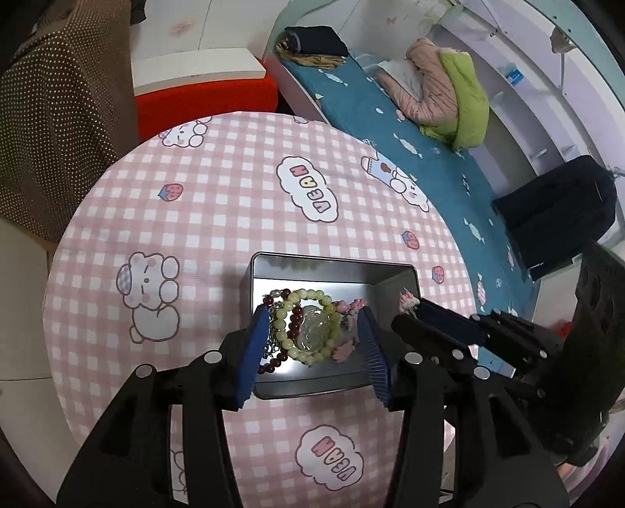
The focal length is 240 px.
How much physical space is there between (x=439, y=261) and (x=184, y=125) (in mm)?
397

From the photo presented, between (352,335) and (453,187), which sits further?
(453,187)

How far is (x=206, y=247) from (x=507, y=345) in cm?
25.3

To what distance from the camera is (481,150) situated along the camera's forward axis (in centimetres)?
127.6

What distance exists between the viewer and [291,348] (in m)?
0.189

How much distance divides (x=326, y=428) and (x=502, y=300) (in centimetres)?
112.7

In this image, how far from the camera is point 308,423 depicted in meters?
0.178

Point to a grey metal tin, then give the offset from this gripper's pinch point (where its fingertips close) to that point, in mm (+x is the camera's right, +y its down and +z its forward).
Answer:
[394,283], offset (82, -4, 97)

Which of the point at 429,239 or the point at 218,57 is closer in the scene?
the point at 429,239

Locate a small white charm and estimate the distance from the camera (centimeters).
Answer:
(408, 301), 15.3 centimeters

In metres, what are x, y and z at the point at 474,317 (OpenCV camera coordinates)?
(0.110, 0.045, 0.132)

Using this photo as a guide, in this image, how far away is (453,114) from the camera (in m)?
0.946

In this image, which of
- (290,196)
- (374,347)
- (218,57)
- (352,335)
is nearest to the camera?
(374,347)

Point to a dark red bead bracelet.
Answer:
(273,362)

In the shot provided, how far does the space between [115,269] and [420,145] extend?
1.244 meters

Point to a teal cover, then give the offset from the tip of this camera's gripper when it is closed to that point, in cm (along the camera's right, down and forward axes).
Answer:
(430, 156), offset (58.0, -50.5, 88.9)

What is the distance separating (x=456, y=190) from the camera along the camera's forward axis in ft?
3.308

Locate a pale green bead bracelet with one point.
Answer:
(312,297)

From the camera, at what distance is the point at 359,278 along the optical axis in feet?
0.752

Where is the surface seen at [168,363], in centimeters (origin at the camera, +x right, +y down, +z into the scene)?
(-11.8, 9.1, 15.5)

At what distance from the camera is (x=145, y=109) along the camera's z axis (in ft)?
2.127

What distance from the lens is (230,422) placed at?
0.509 feet

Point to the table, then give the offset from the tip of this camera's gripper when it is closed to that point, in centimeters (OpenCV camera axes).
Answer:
(234, 195), offset (-8.0, -9.3, 10.3)
